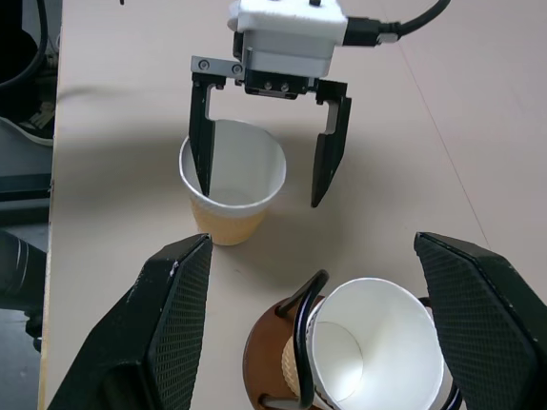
the camera and pixel (427, 158) more than 30 inches apart? (yes/no)
no
What depth does the camera see the little @ (371, 360) at, in inches? Reply in plain English.
Close to 10.7 inches.
Does the gap between the lens and pixel (192, 263) exceed 1.8 inches? (yes/no)
yes
Could you estimate how far pixel (184, 315) is from the camera, in inches? Reply in plain English.
Looks like 3.0 inches.
Is pixel (59, 260) further back in the scene than pixel (67, 143)? (yes/no)
no
